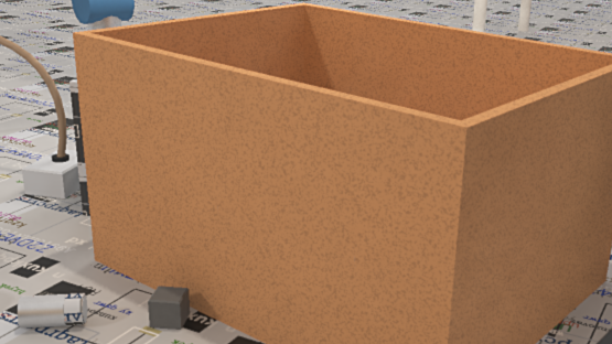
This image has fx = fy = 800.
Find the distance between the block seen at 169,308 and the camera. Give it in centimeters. It's about 67.2 centimeters away.
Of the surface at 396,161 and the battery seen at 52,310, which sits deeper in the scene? I'd go with the battery seen at 52,310.
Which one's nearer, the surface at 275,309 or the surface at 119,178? That's the surface at 275,309.
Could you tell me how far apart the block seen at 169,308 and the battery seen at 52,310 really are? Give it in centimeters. They're about 9.3 centimeters apart.
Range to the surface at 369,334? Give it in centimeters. 57.5 centimeters from the camera.
